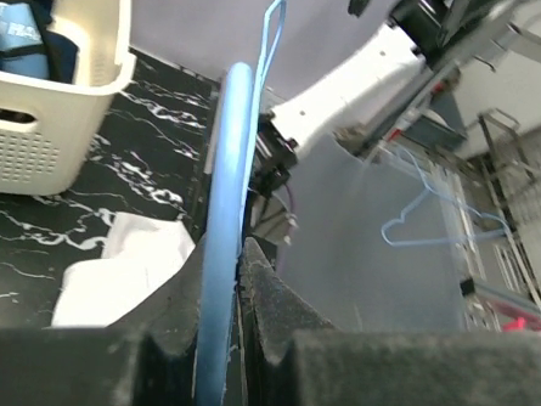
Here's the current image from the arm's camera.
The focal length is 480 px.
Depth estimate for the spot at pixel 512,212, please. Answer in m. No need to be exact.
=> 2.72
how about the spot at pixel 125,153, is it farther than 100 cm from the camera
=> no
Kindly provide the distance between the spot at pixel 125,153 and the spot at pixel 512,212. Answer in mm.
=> 2587
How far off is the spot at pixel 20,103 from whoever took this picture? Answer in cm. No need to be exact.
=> 39
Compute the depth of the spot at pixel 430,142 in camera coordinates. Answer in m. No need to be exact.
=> 2.83
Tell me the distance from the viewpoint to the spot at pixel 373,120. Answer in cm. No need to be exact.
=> 91
